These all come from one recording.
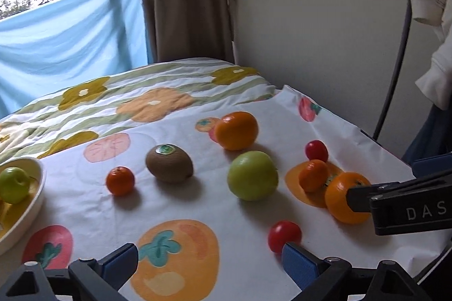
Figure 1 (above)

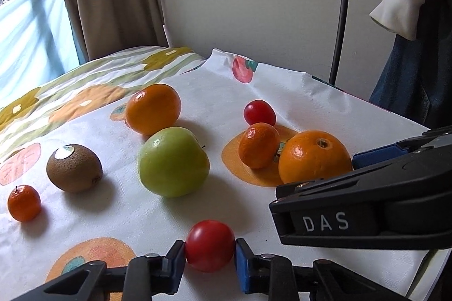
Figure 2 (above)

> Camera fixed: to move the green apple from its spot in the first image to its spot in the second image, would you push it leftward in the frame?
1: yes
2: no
1
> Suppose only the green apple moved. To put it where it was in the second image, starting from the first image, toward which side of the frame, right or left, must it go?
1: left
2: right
1
